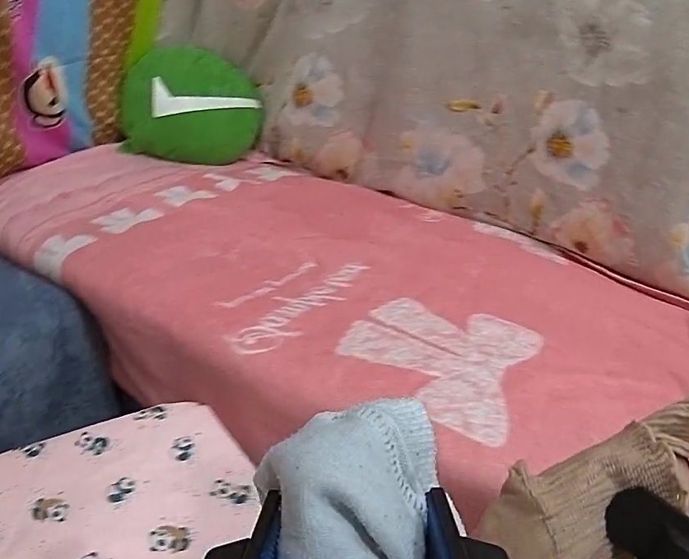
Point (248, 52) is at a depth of 115.0 centimetres.
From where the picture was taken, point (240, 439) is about 56.6 centimetres away.
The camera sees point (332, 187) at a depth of 108.7 centimetres.
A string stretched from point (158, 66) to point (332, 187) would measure 51.6 centimetres.
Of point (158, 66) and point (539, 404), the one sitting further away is point (158, 66).
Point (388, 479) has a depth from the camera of 9.9 centimetres.
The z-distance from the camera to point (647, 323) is 78.2 centimetres.
